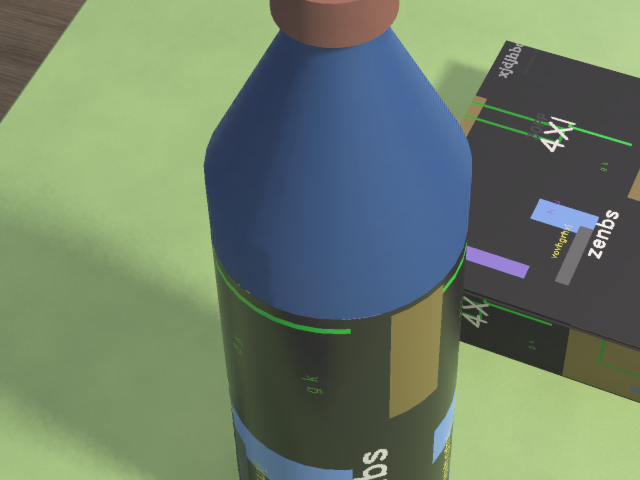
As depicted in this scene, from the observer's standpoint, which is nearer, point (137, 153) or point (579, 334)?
point (579, 334)

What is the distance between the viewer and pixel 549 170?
1.851ft

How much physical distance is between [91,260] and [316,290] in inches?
8.29

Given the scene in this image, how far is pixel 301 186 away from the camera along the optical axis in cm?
37.1

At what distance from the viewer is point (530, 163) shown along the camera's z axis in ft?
1.859

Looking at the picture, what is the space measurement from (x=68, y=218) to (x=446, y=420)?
19.6cm

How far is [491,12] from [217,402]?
0.226 m

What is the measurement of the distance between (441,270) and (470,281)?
0.443 feet

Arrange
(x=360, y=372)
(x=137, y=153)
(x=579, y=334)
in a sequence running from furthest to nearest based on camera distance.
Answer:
(x=137, y=153)
(x=579, y=334)
(x=360, y=372)

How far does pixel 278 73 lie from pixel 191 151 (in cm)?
25.1

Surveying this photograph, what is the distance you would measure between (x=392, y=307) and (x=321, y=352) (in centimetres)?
2.4

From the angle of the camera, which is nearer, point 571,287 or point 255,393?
point 255,393

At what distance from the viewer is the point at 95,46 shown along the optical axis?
655 mm

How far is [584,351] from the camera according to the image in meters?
0.524

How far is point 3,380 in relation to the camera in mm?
544

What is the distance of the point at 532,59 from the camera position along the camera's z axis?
602mm

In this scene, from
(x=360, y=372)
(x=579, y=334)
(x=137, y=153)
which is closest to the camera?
(x=360, y=372)

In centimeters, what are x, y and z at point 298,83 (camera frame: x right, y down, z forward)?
(-0.5, -3.6, 36.2)

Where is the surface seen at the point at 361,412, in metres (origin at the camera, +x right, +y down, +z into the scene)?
(0.011, 0.047, 0.427)

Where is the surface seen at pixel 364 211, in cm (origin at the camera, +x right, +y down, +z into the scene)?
(1.1, -0.7, 37.3)

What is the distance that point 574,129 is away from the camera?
22.73 inches

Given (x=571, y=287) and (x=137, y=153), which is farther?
(x=137, y=153)

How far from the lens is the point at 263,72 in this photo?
37.3 centimetres
